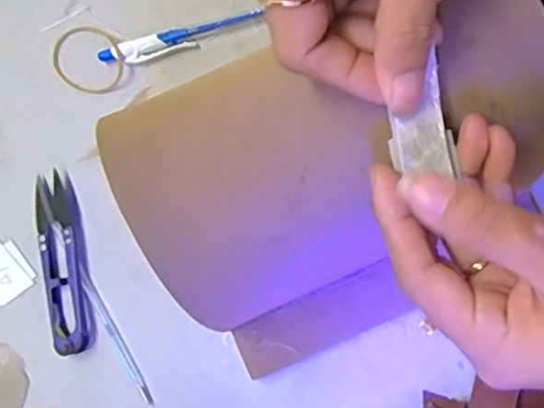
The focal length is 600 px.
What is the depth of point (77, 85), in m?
0.358
